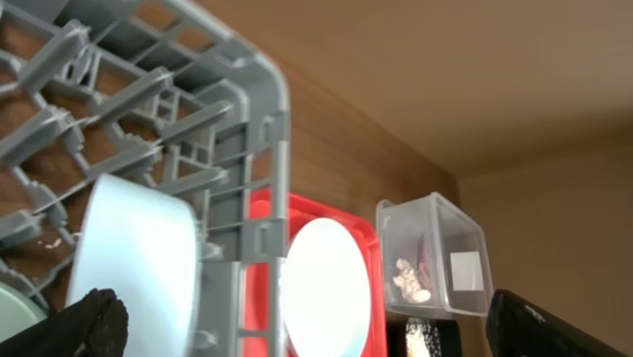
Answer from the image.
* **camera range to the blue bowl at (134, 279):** 156 mm
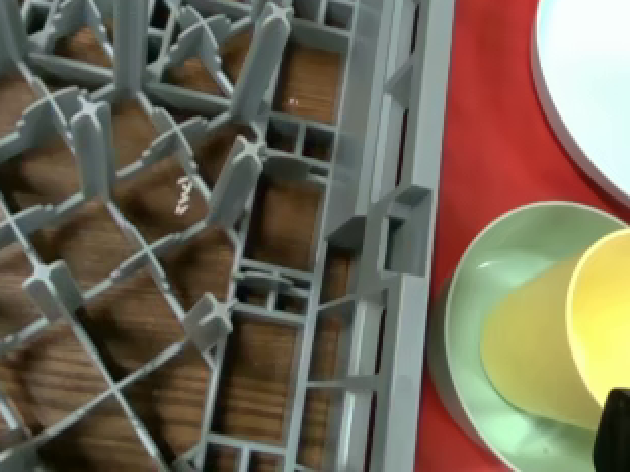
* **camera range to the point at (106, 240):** 280 mm
